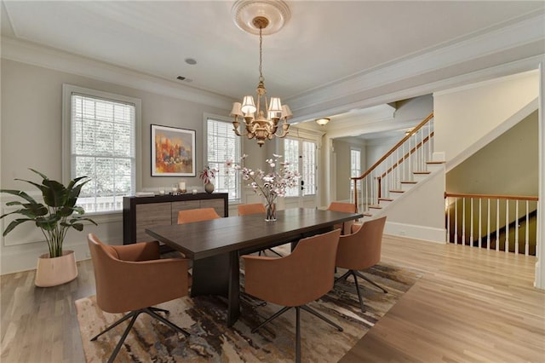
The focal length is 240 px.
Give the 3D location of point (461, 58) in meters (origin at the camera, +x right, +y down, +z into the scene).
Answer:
(2.38, -1.55, 3.02)

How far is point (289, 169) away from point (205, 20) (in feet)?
14.2

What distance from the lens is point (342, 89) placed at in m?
4.18

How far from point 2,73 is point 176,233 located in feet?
10.6

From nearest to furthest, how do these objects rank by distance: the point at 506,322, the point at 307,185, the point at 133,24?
the point at 506,322, the point at 133,24, the point at 307,185

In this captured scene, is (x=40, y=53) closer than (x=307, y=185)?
Yes

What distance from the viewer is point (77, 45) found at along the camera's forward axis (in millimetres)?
3064

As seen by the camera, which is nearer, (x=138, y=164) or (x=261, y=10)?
(x=261, y=10)

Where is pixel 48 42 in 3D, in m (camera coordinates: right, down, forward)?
(-2.81, -1.74, 3.00)

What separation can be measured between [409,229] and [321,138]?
12.2 ft

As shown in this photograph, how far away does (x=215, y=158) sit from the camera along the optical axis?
16.2 feet

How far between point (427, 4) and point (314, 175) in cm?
513

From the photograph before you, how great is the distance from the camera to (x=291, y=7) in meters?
2.32

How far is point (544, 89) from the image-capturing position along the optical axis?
8.35 feet

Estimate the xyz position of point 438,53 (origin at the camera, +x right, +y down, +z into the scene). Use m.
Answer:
(2.19, -1.69, 3.16)

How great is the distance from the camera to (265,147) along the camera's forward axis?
5.81m

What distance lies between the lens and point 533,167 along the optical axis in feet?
14.5

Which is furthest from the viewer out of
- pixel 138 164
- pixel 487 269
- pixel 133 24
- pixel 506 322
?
pixel 138 164

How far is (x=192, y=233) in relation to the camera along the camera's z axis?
203 centimetres

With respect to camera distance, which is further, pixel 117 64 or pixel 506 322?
pixel 117 64

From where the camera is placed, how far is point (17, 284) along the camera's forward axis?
273 cm

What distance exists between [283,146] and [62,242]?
4.58m

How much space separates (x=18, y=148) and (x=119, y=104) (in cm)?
137
